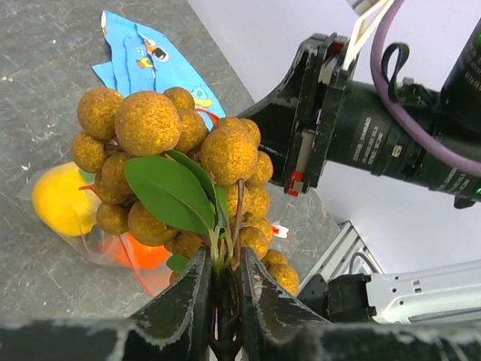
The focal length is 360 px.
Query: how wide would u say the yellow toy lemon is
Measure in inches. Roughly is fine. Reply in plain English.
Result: My estimate is 2 in.
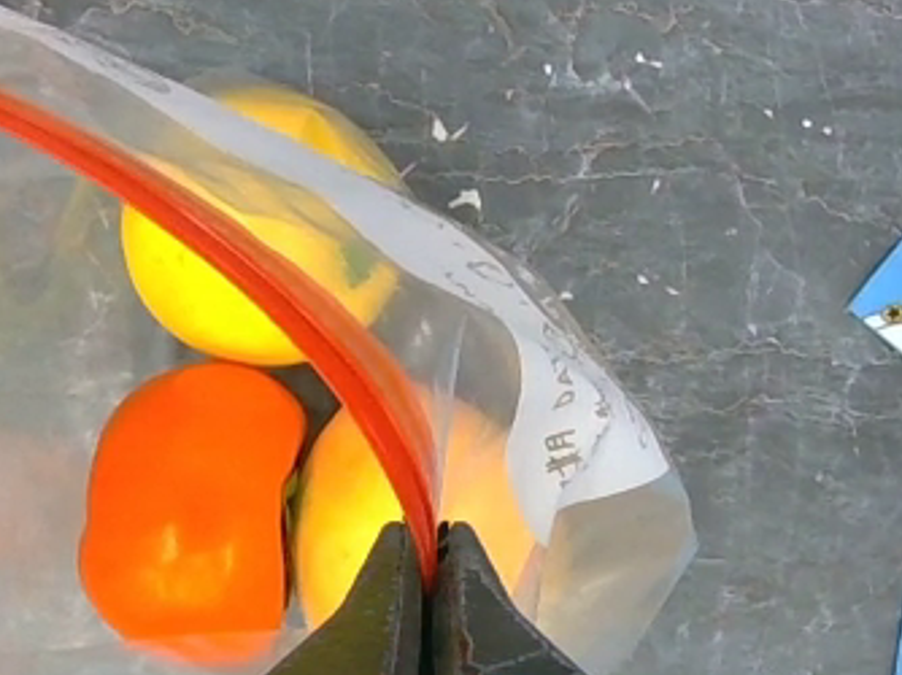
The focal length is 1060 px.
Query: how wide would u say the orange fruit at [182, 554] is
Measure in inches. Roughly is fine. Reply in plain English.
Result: My estimate is 2 in.
